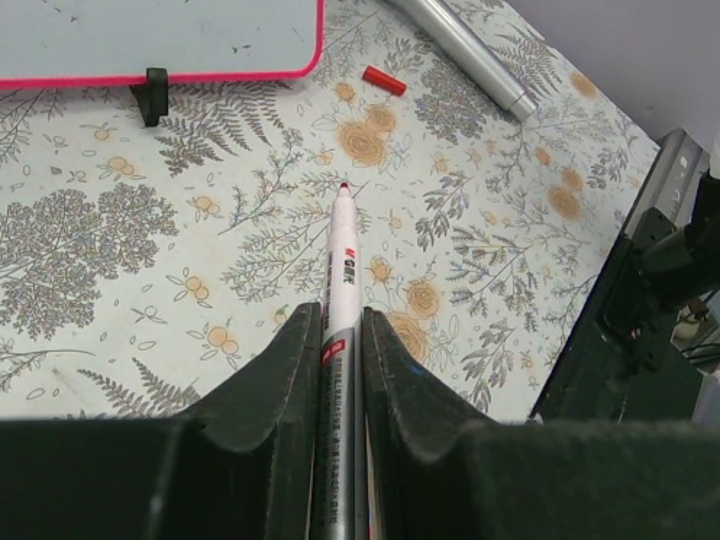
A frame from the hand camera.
What is the depth value of pixel (210, 186) in mm?
about 386 millimeters
Distance of pixel (16, 306) from the lens in mm?
about 298 millimeters
whats closer to the camera pixel (494, 151) or pixel (173, 288)
pixel (173, 288)
What's the z-distance of pixel (303, 174) from the camera in mm?
about 427 millimeters
For this image, determine the depth of pixel (10, 414). In mm, please.
about 275 millimeters
Is the gap between the camera and pixel (167, 264) smaller than 660 millimeters? (yes/no)
yes
